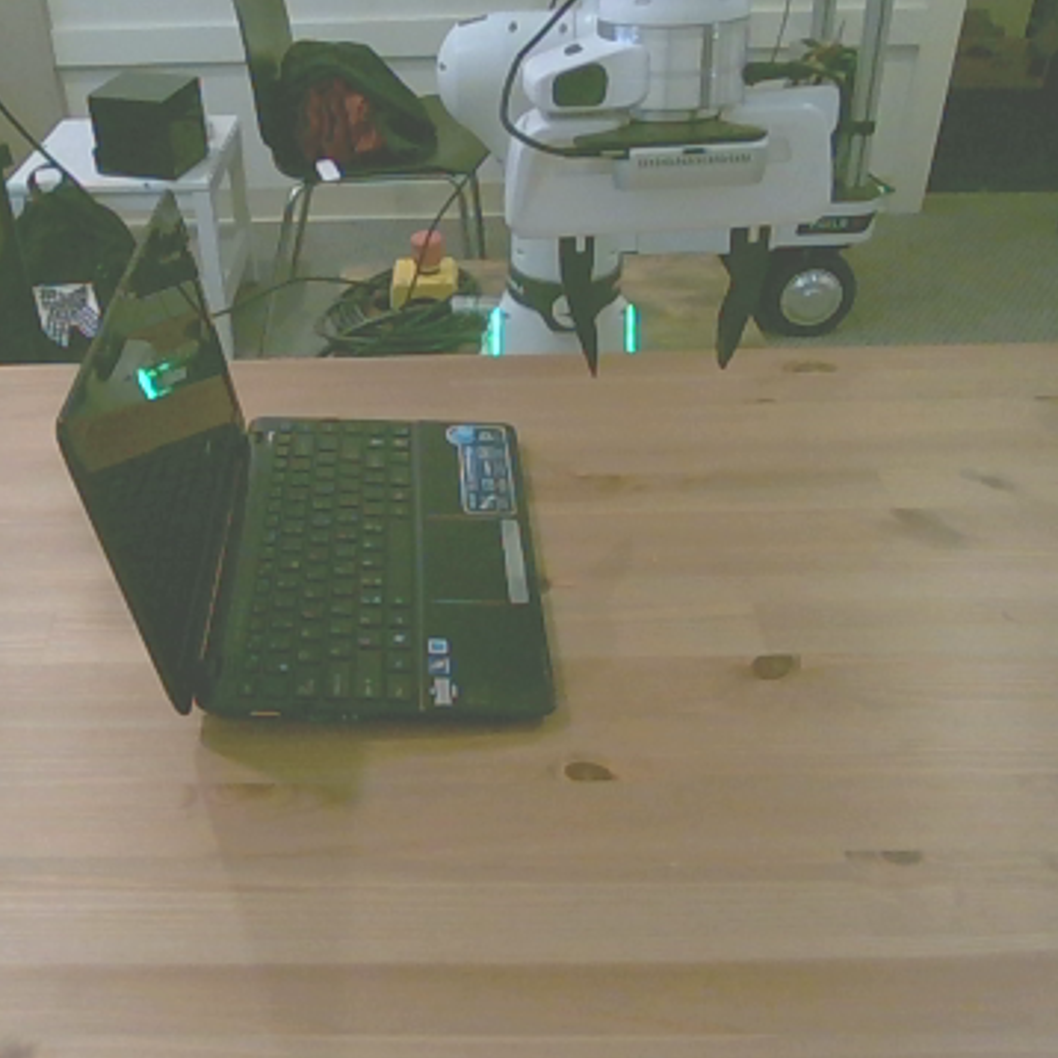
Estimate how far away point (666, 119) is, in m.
0.660
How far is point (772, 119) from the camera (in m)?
0.672
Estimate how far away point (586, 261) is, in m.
0.719
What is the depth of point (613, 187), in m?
0.690
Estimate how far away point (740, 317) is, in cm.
73.6
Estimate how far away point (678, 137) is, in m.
0.663
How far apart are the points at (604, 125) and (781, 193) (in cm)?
12.0
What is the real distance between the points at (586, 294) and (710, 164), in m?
0.108
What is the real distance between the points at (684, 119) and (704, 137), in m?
0.024
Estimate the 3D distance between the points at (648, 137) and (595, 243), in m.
0.074
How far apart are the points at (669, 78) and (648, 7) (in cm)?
3.9
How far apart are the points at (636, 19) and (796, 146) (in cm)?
12.8
